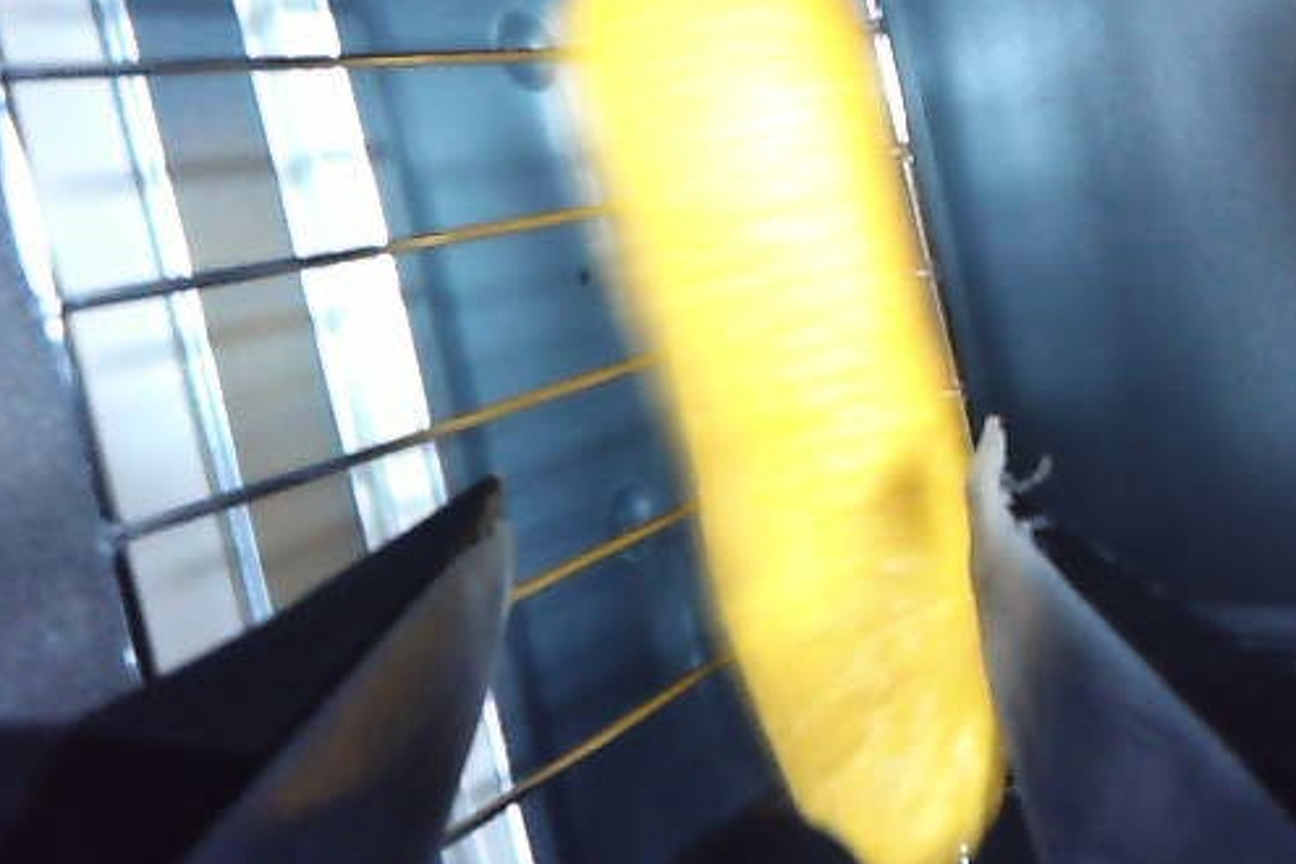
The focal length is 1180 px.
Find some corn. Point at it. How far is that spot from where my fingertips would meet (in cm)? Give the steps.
Where the fingertips would meet: at (747, 509), depth ≈ 13.4 cm
Corn: at (794, 446), depth ≈ 15.5 cm
Forward = object depth − fingertip depth = 15.5 − 13.4 = 2.1 cm
Right of the fingertips ≈ 0.6 cm
Down from the fingertips ≈ -0.4 cm
Distance = √(forward² + right² + down²) = √(2.1² + 0.6² + (-0.4)²) = 2.2 cm
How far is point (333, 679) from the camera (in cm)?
8.6
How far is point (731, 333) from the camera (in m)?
0.158
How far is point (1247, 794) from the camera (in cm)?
7.0
